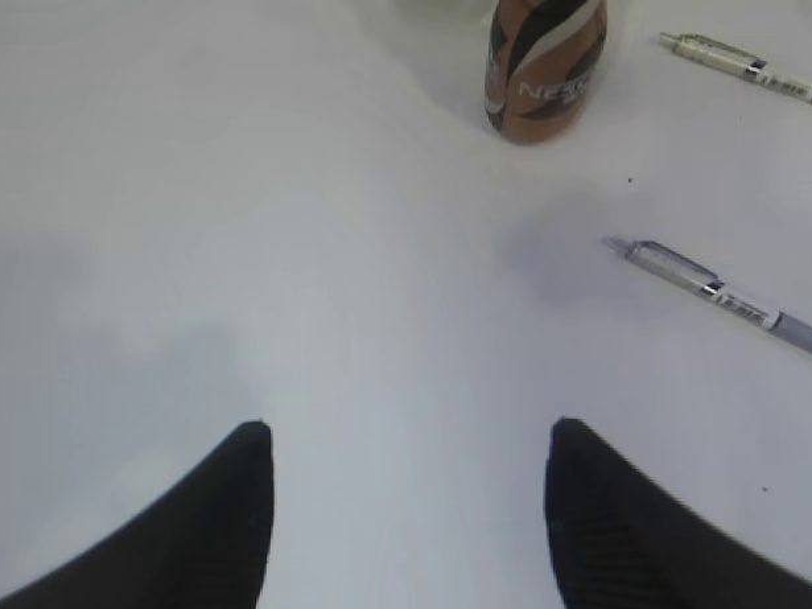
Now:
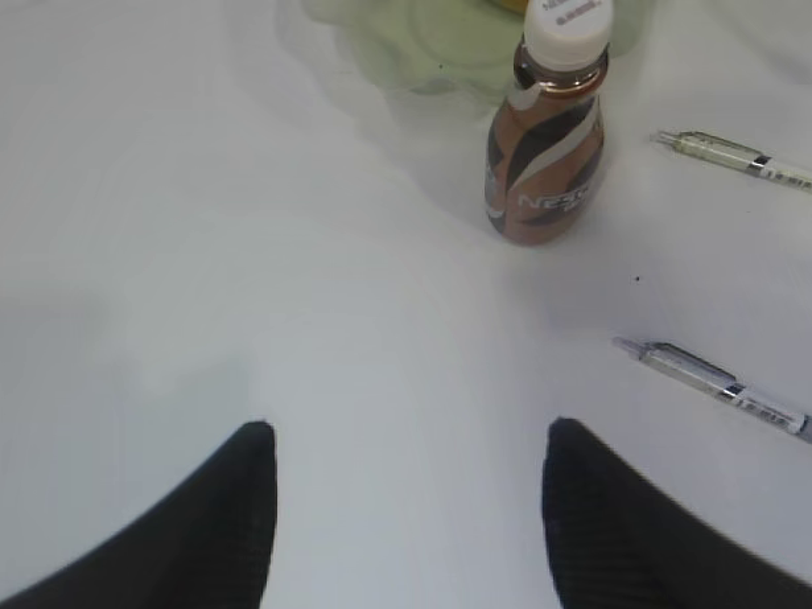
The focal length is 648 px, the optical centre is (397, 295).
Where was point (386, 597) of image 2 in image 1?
[373, 469]
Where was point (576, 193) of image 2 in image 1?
[576, 83]
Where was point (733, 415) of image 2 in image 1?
[715, 314]
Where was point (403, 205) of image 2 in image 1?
[401, 100]
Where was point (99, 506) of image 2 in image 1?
[98, 381]
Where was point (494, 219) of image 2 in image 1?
[492, 115]
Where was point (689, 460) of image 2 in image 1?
[667, 351]
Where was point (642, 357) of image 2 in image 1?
[628, 255]
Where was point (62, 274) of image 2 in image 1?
[56, 157]
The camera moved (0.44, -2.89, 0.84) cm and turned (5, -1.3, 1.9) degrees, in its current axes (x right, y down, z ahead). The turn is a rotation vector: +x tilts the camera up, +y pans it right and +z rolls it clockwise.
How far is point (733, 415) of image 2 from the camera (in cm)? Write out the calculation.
In image 1: (715, 314)
Lens distortion: small
With the camera's turn undone = (715, 314) rotated by (-5, 1.3, -1.9) degrees = (737, 360)
Parallax in y = 360 − 415 = -55 px
Pixels from centre = 360 − 295 = 65 px
Depth = (focal length × move down − pixels from centre × move ahead) ÷ parallax = (648 × (-2.89) − 65 × 0.84) ÷ (-55) = (-1872.72 − 54.6) ÷ (-55) = -1927.32 ÷ (-55) = 35.0 cm
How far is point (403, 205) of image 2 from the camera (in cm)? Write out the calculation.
In image 1: (401, 100)
Lens distortion: small
With the camera's turn undone = (401, 100) rotated by (-5, 1.3, -1.9) degrees = (410, 160)
Parallax in y = 160 − 205 = -45 px
Pixels from centre = 160 − 295 = -135 px
Depth = (focal length × move down − pixels from centre × move ahead) ÷ parallax = (648 × (-2.89) − (-135) × 0.84) ÷ (-45) = (-1872.72 − (-113.4)) ÷ (-45) = -1759.32 ÷ (-45) = 39.1 cm
